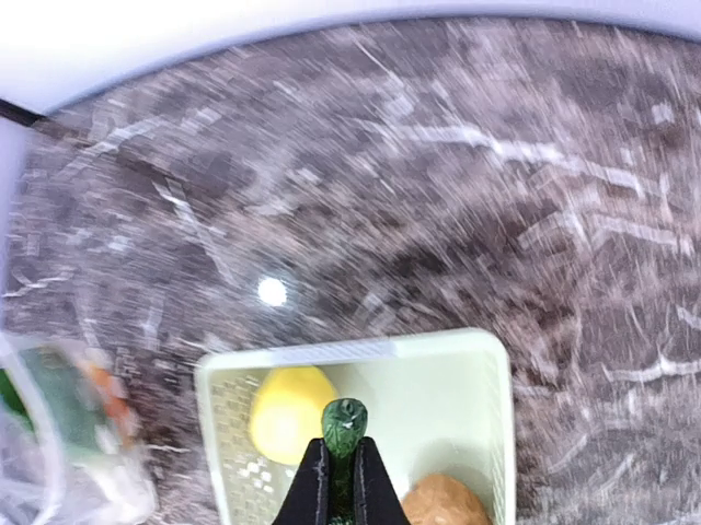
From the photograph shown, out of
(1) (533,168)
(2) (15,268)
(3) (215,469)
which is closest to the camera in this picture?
(3) (215,469)

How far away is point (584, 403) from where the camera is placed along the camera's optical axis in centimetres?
24.0

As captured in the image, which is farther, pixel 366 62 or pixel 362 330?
pixel 366 62

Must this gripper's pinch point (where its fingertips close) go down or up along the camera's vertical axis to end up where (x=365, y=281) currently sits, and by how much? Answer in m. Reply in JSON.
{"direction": "up", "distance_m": 0.037}

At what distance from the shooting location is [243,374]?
27.6cm

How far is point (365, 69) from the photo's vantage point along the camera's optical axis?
32.8cm

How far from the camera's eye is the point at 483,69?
0.962 ft

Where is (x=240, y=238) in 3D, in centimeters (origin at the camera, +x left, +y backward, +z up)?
(9.5, -34.9, 2.3)

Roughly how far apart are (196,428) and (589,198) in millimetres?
426

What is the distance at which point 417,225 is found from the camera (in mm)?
298

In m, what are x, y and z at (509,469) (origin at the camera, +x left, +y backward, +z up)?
(-0.099, -0.182, -0.121)

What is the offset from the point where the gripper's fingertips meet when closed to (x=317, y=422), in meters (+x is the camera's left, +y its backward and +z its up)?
(0.017, -0.157, -0.062)

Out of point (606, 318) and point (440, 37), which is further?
point (440, 37)

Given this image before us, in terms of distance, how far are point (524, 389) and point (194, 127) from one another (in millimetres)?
420

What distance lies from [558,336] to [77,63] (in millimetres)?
708

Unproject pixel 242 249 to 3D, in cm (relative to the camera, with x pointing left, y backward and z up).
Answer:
(9.2, -34.6, 1.3)

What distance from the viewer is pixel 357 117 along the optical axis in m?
0.33

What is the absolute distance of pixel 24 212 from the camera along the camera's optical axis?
513 millimetres

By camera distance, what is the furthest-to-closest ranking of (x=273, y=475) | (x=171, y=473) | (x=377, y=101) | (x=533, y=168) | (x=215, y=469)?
(x=171, y=473) > (x=377, y=101) > (x=273, y=475) > (x=533, y=168) > (x=215, y=469)

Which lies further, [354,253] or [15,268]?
[15,268]

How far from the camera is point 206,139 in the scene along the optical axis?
0.38m

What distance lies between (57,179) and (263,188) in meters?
0.41

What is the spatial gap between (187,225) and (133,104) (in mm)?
228

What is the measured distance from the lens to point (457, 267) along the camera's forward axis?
285mm

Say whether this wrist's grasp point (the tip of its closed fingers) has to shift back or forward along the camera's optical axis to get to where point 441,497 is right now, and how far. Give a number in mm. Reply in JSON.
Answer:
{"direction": "forward", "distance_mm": 130}

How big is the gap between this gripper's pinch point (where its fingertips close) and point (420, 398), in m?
0.20

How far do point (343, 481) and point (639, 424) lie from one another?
0.29m
